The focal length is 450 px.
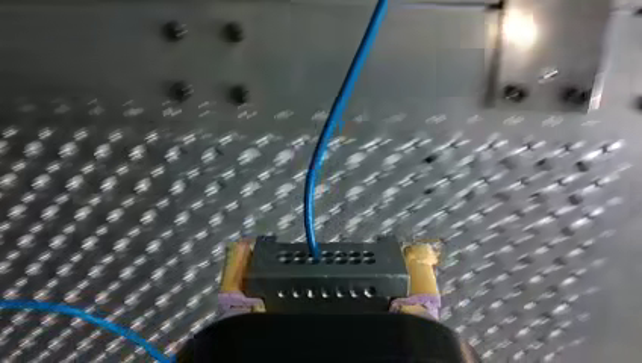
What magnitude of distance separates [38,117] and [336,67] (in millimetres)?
164

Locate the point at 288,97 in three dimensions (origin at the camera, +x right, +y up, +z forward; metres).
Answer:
(-0.018, 0.051, 0.238)

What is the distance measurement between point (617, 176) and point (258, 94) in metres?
0.197

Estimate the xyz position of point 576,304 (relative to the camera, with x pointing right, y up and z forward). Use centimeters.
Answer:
(15.4, -6.7, 27.9)

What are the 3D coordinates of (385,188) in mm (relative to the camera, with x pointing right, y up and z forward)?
(35, 3, 255)

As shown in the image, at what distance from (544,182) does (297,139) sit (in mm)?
136

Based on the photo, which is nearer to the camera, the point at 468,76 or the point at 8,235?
the point at 468,76

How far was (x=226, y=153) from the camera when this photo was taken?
0.825ft

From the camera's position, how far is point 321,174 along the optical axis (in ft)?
0.833

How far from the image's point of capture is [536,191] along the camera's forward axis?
252 millimetres

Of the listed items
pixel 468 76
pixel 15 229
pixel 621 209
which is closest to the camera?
pixel 468 76

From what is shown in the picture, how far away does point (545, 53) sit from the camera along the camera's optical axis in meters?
0.220

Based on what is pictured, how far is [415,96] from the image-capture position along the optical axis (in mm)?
235

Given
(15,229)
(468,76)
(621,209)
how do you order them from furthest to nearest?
(15,229), (621,209), (468,76)

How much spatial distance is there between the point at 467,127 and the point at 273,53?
10.7 centimetres

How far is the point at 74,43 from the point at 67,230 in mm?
111

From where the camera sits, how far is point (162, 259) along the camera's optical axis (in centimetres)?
28.0

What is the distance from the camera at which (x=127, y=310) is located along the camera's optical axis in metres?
0.297

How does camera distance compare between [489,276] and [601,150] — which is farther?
[489,276]

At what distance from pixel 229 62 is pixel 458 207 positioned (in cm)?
14.7

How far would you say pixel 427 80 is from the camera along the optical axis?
0.231m

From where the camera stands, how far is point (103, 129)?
0.818ft

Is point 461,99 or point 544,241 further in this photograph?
point 544,241
